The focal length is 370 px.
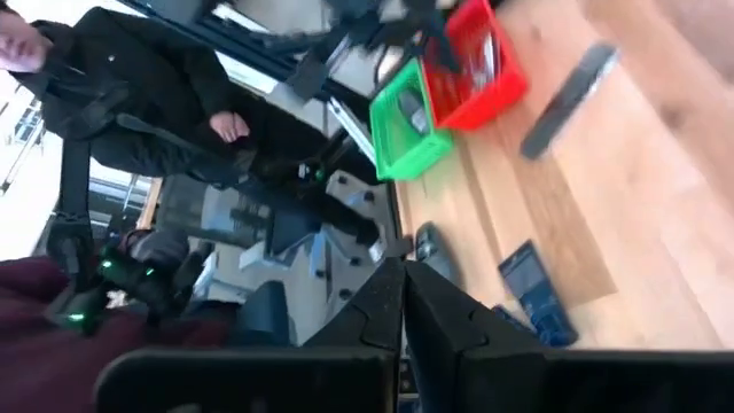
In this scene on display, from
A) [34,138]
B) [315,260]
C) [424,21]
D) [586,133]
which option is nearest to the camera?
[424,21]

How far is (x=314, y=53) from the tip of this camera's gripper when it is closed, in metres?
0.196

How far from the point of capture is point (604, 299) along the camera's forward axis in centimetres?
30.6

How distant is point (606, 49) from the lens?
0.365 metres

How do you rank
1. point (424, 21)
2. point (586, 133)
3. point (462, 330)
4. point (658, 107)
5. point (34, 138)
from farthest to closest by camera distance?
point (34, 138) > point (586, 133) > point (658, 107) > point (424, 21) > point (462, 330)

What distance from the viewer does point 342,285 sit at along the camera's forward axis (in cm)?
212.8

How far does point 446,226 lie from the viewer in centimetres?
47.6

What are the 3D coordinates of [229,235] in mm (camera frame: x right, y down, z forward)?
(-778, 160, 2115)

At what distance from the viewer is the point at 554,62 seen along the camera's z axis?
0.411m

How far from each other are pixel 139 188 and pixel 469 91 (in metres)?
3.543

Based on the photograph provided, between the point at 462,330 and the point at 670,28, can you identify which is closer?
the point at 462,330

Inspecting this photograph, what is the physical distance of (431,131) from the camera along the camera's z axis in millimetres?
464

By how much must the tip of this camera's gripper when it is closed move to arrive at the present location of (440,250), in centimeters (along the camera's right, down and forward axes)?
(7.5, 3.1, 32.2)

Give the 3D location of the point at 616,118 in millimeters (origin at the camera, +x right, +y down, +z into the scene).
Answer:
(229, -81, 339)

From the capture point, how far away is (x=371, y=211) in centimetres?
203.7

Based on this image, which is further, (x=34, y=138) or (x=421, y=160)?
(x=34, y=138)

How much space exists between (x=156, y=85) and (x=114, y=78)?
11.5 centimetres

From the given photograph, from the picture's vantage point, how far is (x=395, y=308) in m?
0.073

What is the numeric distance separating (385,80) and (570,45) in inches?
12.23

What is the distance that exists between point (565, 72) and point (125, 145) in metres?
1.141

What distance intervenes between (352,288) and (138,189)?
2.404 m

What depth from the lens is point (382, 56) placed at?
710 mm

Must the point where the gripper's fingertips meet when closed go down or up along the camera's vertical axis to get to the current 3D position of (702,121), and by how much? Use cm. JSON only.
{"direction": "up", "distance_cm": 8.5}

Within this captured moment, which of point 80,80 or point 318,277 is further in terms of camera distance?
point 318,277

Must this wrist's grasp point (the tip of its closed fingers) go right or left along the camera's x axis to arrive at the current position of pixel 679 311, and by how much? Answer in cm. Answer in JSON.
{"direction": "right", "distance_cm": 21.4}

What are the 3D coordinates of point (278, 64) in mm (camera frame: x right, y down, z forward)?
(-132, -212, 551)

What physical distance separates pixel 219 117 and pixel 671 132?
1.245 meters
